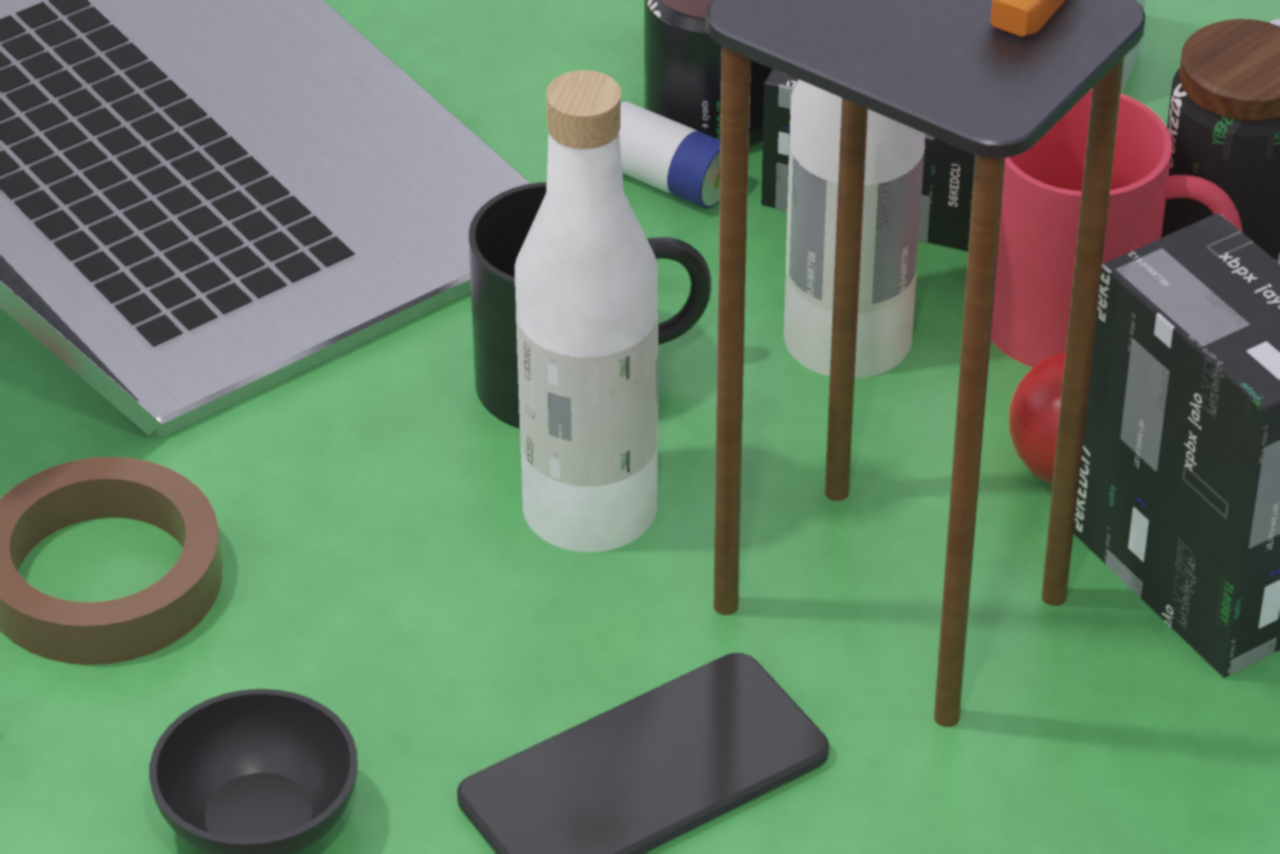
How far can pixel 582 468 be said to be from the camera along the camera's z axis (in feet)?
5.287

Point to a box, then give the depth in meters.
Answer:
(1189,438), 1.539 meters

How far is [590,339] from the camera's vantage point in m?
1.561

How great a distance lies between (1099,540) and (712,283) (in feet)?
0.818

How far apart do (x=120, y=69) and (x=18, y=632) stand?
0.389 metres

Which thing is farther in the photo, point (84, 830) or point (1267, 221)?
point (1267, 221)

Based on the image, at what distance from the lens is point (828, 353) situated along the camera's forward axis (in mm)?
1721

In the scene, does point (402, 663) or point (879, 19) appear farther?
point (402, 663)

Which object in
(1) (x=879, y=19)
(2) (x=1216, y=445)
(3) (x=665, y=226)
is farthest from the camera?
(3) (x=665, y=226)

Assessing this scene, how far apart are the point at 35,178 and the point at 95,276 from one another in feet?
0.273

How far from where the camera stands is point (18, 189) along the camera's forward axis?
1811mm

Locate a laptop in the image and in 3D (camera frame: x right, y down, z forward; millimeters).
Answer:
(221, 194), at (-202, -112, 1809)

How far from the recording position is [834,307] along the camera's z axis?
159.5 centimetres

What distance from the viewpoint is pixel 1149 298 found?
1.531 meters

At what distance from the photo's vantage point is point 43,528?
1649 mm

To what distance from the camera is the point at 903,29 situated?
1400mm

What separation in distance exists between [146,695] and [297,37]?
44.6 centimetres

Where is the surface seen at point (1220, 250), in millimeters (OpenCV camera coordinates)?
(241, -73, 1554)

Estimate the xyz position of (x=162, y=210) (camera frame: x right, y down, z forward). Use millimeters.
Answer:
(-230, -104, 1801)
